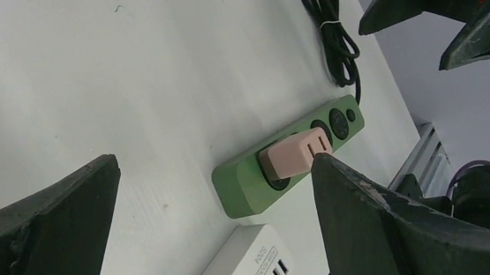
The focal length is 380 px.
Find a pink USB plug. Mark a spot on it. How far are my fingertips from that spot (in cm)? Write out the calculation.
Where the fingertips would meet: at (214, 160), depth: about 14.9 cm
Pink USB plug: at (287, 158), depth: about 29.4 cm
Ahead = object depth - fingertip depth = 29.4 - 14.9 = 14.5 cm
Right of the fingertips: about 5.4 cm
Down from the fingertips: about 1.6 cm
Total distance = sqrt(ahead^2 + right^2 + down^2) = sqrt(14.5^2 + 5.4^2 + 1.6^2) = 15.6 cm
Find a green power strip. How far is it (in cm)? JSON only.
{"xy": [248, 193], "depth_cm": 30.0}
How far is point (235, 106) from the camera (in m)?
0.365
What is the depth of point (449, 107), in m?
0.719
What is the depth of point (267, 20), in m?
0.450
